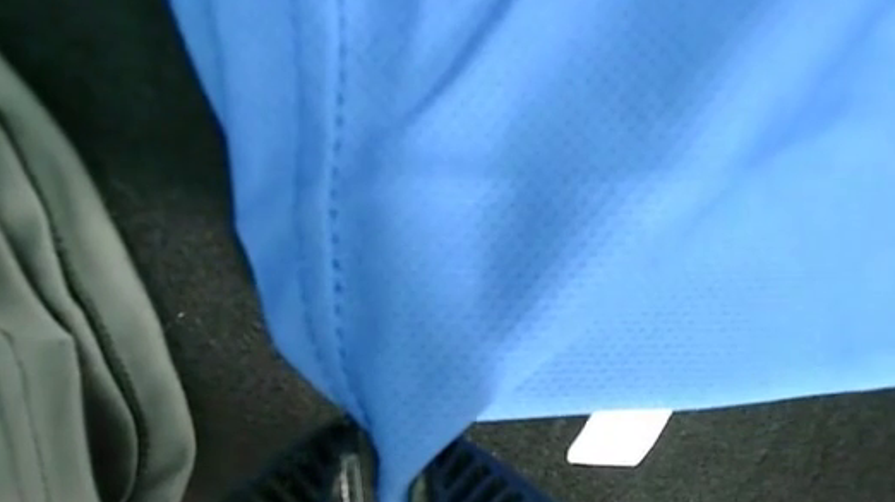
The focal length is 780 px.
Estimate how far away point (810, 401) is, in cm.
17.3
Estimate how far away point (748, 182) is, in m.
0.133
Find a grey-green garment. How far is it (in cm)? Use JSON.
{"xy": [31, 358], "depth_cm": 15.1}
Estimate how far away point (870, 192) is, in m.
0.138
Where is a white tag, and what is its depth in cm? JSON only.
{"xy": [618, 436], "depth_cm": 18.0}
